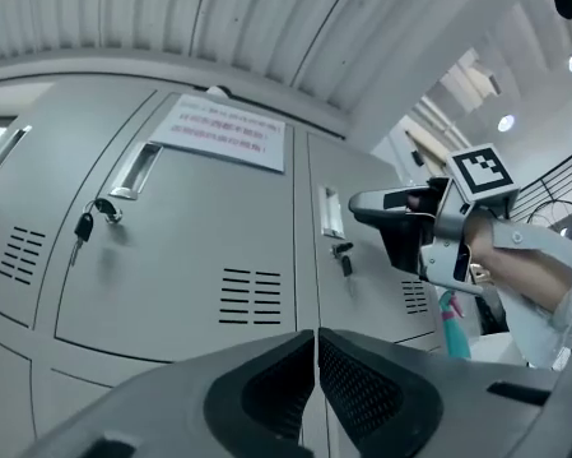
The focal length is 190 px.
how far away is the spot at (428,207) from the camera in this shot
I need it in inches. That's 6.8 inches.
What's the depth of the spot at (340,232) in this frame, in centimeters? I'd say 29.6 centimeters.
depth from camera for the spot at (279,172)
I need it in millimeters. The depth is 309 millimeters.
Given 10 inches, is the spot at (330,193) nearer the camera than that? no
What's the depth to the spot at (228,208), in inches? Its depth is about 9.7 inches.
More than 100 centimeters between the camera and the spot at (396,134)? yes
